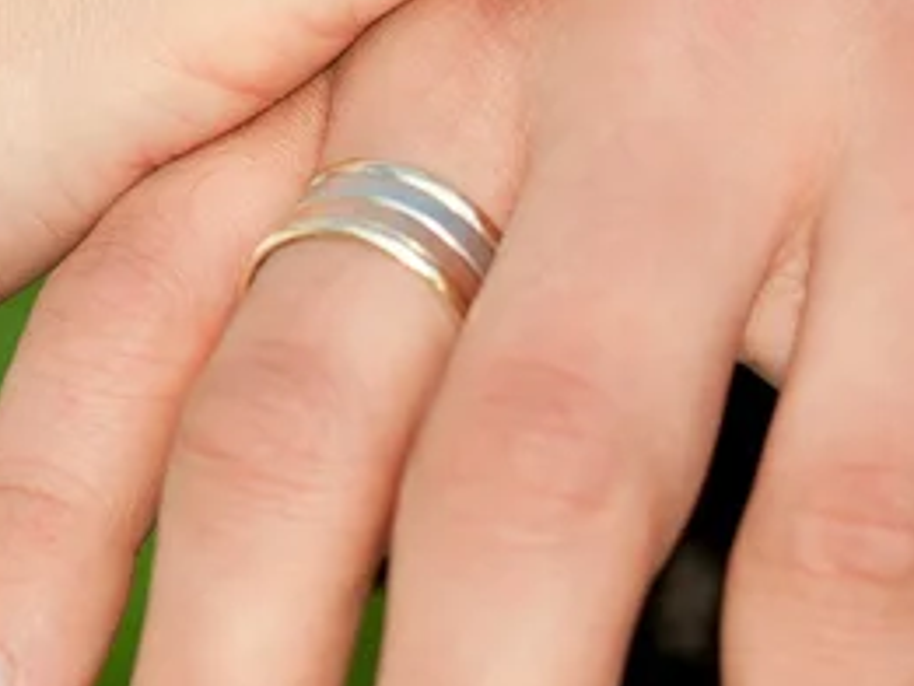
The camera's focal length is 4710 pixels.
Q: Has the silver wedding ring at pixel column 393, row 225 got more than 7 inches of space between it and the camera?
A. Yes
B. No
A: A
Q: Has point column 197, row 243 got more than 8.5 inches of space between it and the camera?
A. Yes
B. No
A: A
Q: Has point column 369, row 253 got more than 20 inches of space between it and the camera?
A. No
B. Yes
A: A
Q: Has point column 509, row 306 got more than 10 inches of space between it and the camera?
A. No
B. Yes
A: B
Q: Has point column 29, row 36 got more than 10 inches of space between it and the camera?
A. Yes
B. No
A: A
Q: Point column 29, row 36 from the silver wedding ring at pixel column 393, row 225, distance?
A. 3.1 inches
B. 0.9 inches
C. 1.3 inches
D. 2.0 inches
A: D
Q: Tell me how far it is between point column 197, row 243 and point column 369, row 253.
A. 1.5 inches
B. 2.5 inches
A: A
